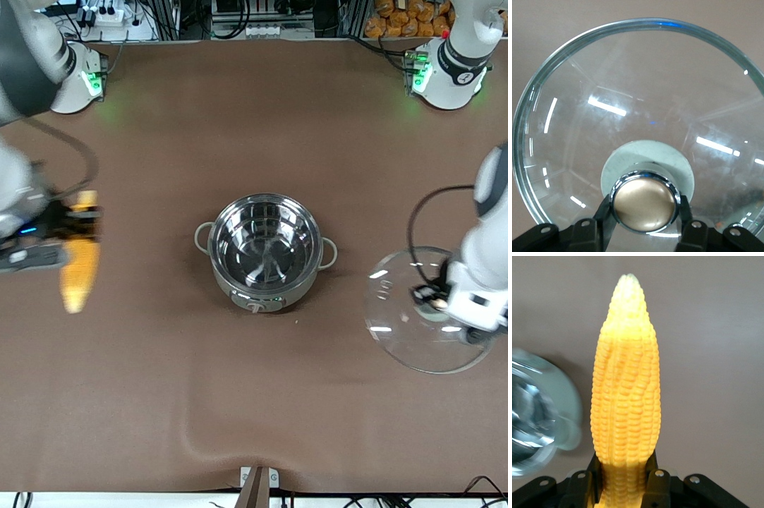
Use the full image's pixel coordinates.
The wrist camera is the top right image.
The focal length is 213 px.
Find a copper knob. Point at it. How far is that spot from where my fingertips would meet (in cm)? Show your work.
Where the fingertips would meet: at (646, 213), depth ≈ 16.4 cm
Copper knob: at (644, 203), depth ≈ 13.1 cm
Ahead = object depth - fingertip depth = 13.1 - 16.4 = -3.3 cm
Right of the fingertips ≈ 0.1 cm
Down from the fingertips ≈ -1.9 cm
Straight-line distance = √(ahead² + right² + down²) = √((-3.3)² + 0.1² + (-1.9)²) = 3.8 cm
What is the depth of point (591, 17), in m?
0.369
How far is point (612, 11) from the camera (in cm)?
36.7
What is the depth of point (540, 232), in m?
0.104
